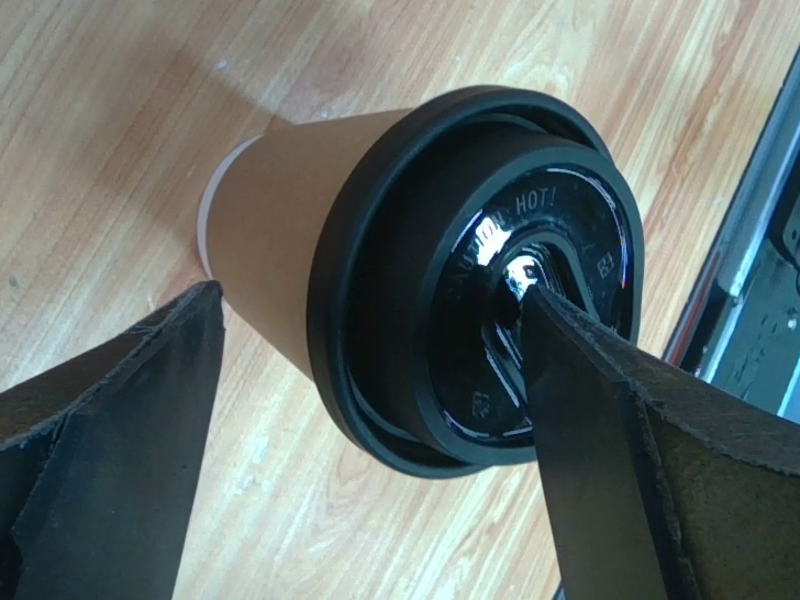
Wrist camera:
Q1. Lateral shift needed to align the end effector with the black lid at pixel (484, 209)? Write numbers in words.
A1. Right by two centimetres.

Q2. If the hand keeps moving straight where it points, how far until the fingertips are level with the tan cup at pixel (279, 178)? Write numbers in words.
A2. Three centimetres.

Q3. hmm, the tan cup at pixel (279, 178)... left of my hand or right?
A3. Left.

